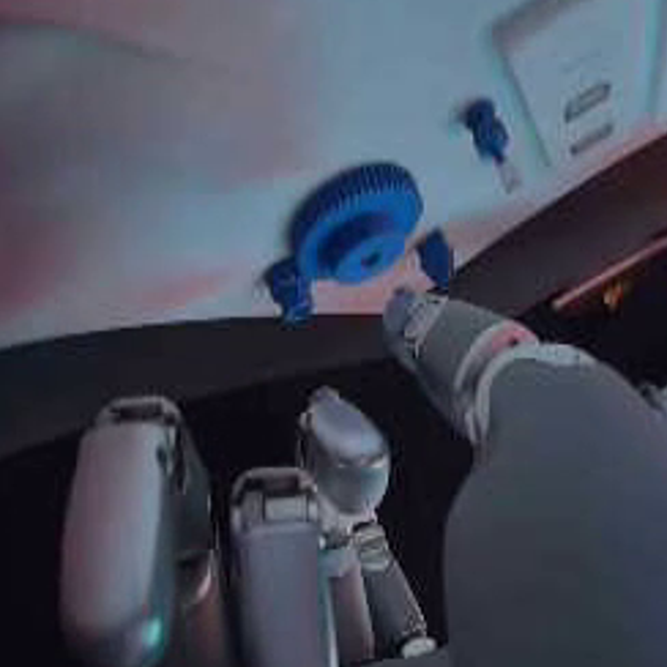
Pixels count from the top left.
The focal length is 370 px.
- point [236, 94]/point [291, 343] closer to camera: Point [236, 94]
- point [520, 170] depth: 7 in
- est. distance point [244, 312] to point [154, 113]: 5 in
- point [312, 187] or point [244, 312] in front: Point [312, 187]
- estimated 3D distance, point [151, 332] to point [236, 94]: 5 in
